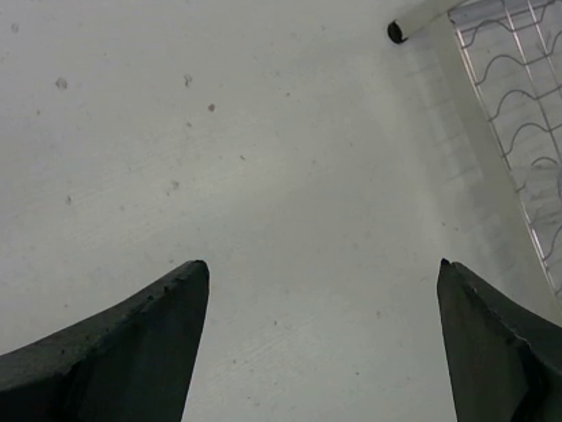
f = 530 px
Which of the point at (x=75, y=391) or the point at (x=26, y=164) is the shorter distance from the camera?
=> the point at (x=75, y=391)
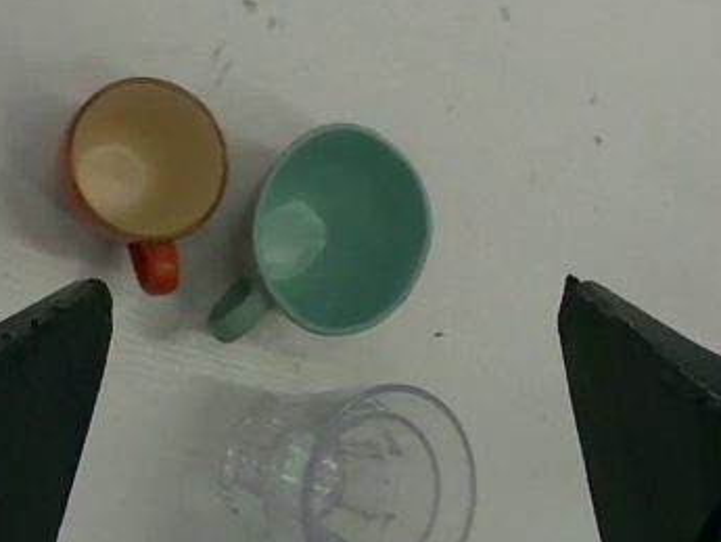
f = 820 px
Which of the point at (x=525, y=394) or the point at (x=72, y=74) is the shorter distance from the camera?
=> the point at (x=72, y=74)
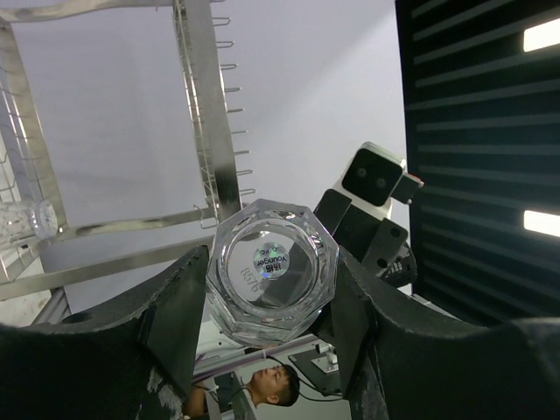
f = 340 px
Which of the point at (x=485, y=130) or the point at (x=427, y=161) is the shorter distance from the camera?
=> the point at (x=485, y=130)
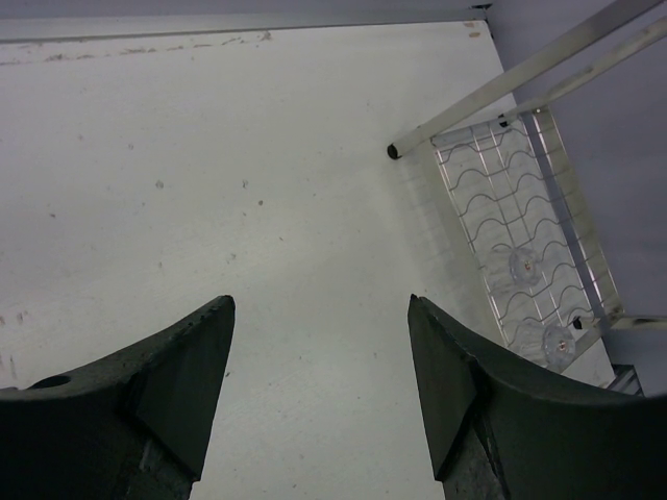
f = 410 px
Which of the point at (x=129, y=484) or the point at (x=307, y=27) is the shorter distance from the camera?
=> the point at (x=129, y=484)
